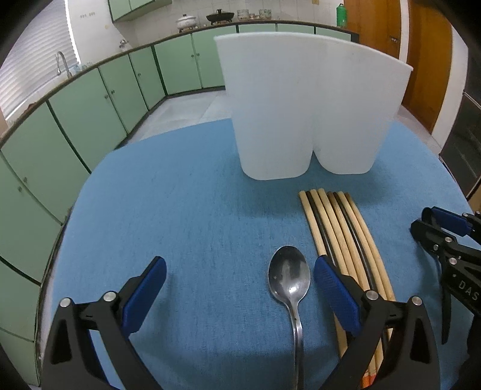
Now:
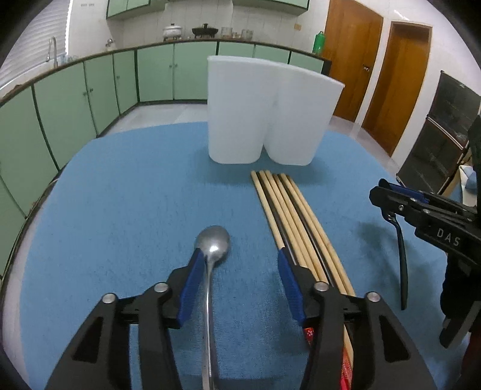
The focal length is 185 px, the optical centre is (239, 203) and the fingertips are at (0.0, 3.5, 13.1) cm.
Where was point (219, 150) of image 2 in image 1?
[253, 164]
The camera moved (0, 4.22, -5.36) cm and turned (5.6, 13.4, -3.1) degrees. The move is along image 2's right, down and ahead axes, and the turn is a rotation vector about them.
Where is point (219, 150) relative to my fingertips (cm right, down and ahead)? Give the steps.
In image 1: (253, 164)
Lens distortion: small
Without the rotation = (253, 164) rotated by (-5.6, -13.4, 3.1) degrees = (211, 182)
Disparity in y = 182 − 150 = 32 px
Pixels from centre = 182 − 203 = -21 px
Depth = (focal length × move down − pixels from centre × move ahead) ÷ disparity = (185 × 4.22 − (-21) × (-5.36)) ÷ 32 = (780.7 − 112.56) ÷ 32 = 668.14 ÷ 32 = 20.9 cm
Right of the camera ≈ -2.4 cm
Down from the camera ≈ -6.3 cm
Offset = (right, down, depth) − fingertips = (-2.4, -6.3, 20.9) − (0.0, 3.5, 13.1) = (-2.4, -9.8, 7.8) cm
Would closing now pinch that exact spot? no
